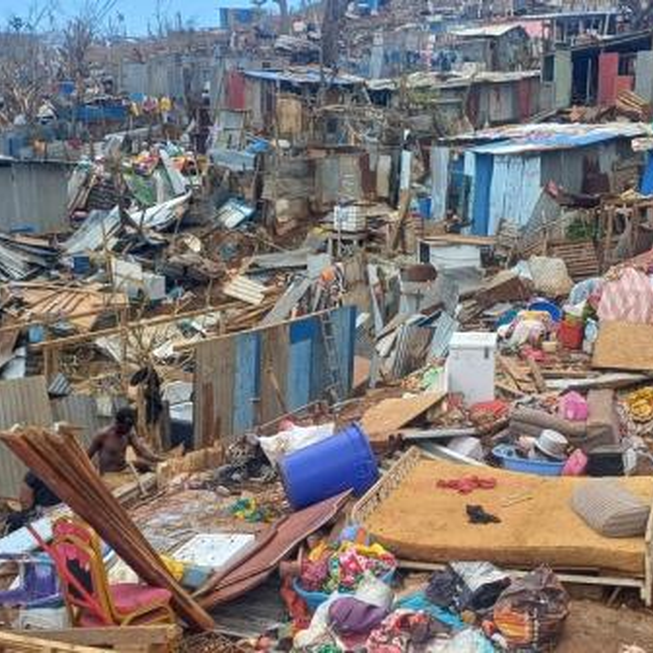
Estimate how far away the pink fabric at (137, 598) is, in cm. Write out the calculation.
Edge pixels: (111, 597), (171, 597)
Physical size ≈ 36.5 cm
Size in the image = 171 - 111 = 60 px
Focal length ≈ 1030 px
Depth = focal length * physical size / size in the image = 1030 * 36.5 / 60 = 626.6 cm
